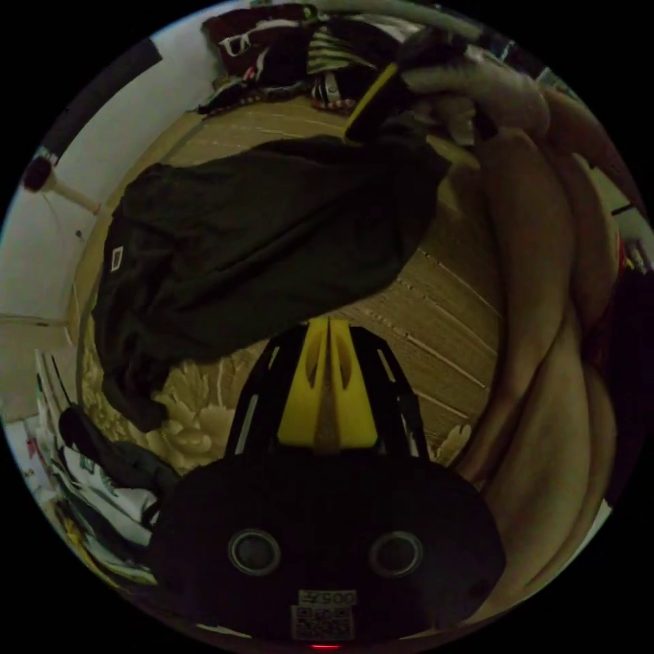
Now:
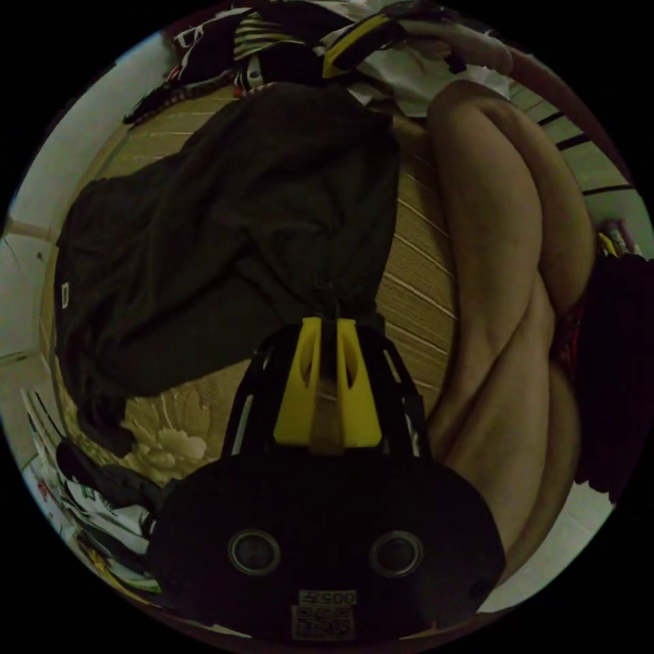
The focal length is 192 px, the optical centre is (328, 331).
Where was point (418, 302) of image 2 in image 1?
[476, 303]
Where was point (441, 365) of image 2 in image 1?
[491, 364]
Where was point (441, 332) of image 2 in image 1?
[491, 333]
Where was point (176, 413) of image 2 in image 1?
[231, 387]
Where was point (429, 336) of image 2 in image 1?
[484, 335]
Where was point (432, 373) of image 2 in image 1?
[484, 372]
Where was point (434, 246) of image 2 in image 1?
[486, 257]
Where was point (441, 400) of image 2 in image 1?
[493, 399]
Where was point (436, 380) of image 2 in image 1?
[487, 379]
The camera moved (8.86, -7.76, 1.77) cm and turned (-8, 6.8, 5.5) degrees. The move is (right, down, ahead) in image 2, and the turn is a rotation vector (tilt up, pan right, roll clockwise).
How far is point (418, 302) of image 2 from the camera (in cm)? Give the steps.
Match in image 1: (476, 303)
Lens distortion: too large to triangulate
Estimated depth ≈ 32.4 cm
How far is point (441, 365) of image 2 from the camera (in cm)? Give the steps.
Match in image 1: (491, 364)
Lens distortion: too large to triangulate
Estimated depth ≈ 35.5 cm
